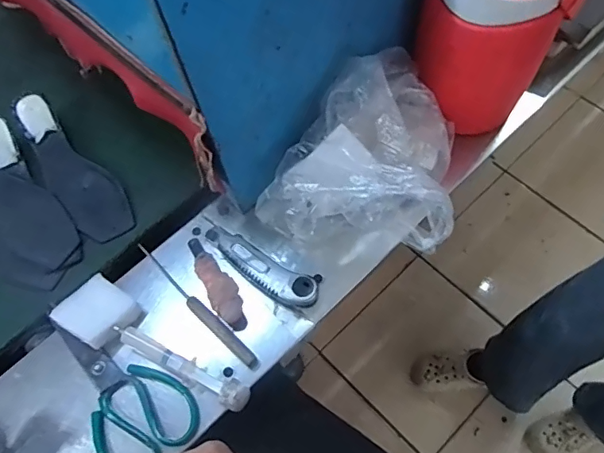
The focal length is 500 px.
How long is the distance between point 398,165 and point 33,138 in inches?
19.03

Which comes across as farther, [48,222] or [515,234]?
[515,234]

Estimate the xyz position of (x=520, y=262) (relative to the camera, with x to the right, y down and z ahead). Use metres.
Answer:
(0.682, 0.113, 1.529)

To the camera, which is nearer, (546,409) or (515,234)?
(546,409)

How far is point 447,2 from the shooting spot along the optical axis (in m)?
0.49

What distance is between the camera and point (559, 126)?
1623 millimetres

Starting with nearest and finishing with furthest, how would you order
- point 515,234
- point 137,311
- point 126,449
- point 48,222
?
1. point 126,449
2. point 137,311
3. point 48,222
4. point 515,234

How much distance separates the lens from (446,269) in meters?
1.52

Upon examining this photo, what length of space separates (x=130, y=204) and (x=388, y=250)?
331 mm

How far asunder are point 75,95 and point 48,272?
0.868 ft

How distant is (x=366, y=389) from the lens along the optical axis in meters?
1.32

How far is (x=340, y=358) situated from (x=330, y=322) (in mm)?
101

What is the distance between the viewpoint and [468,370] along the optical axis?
1.19 m

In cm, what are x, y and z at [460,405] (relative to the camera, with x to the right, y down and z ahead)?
(40.4, 45.7, 123.3)

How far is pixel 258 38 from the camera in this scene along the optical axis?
1.426 ft

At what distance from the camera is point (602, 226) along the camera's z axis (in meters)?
1.34

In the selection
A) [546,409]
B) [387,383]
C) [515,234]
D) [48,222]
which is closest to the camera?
[48,222]

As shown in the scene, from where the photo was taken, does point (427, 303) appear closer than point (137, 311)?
No

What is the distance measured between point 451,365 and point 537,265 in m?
0.47

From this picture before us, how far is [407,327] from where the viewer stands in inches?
54.30

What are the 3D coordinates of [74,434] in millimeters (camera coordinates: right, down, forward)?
(-232, 212, 506)

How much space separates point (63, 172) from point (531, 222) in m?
1.32

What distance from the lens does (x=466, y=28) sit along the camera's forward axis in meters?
0.50
